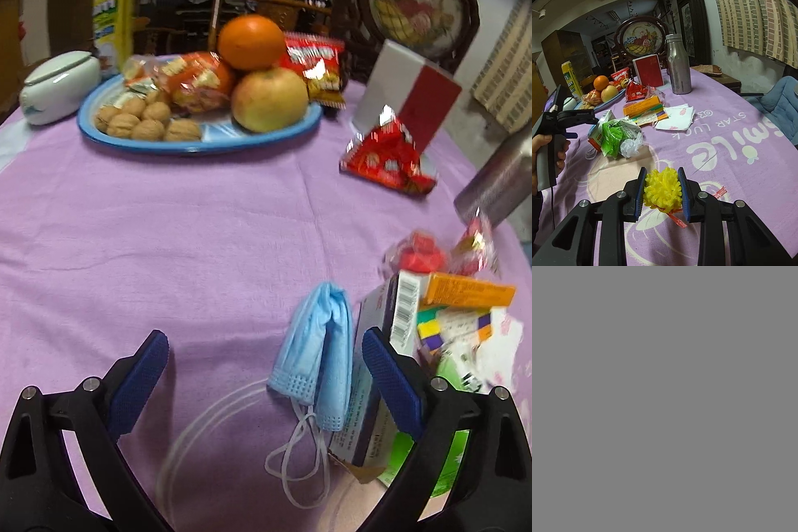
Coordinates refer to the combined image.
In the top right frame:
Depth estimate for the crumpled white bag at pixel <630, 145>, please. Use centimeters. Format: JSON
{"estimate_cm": 21.3}
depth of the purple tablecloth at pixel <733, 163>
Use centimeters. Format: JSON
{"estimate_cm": 18.8}
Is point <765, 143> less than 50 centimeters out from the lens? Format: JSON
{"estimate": true}
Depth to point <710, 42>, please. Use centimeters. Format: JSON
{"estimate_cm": 134.0}
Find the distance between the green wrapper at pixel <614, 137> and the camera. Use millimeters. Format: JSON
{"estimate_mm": 224}
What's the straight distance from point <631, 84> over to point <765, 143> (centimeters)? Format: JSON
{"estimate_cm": 45.5}
